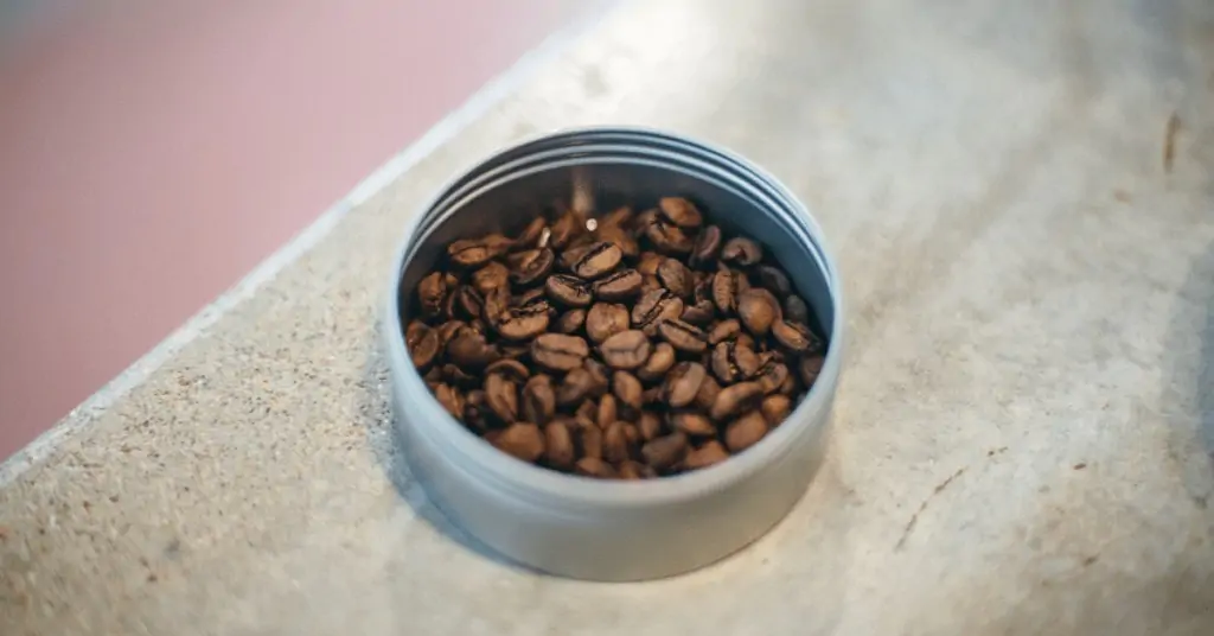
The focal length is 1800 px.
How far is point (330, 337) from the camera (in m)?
0.346
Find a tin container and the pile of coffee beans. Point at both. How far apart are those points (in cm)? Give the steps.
Tin container: pixel (585, 503), depth: about 28.9 cm
Pile of coffee beans: pixel (615, 341), depth: about 31.8 cm
Gap in the image plane: about 2.6 cm
Depth gap = 31.8 - 28.9 = 2.9 cm
Straight-line distance = sqrt(gap in the image plane^2 + depth gap^2) = sqrt(2.6^2 + 2.9^2) = 3.9 cm
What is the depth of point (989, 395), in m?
0.340
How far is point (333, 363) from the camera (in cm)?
34.2
